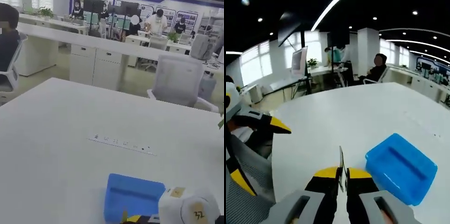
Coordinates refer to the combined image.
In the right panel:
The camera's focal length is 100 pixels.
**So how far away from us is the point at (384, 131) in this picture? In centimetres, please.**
31.9 centimetres or so.

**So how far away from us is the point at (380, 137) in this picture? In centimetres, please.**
29.7 centimetres or so.

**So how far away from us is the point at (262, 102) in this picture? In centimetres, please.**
293.5 centimetres or so.

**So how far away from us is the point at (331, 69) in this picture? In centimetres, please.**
195.3 centimetres or so.

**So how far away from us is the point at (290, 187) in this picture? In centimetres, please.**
16.5 centimetres or so.

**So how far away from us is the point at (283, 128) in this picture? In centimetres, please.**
16.5 centimetres or so.

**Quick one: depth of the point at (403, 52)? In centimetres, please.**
Looks like 412.0 centimetres.

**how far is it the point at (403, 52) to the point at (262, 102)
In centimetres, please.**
The distance is about 754.1 centimetres.

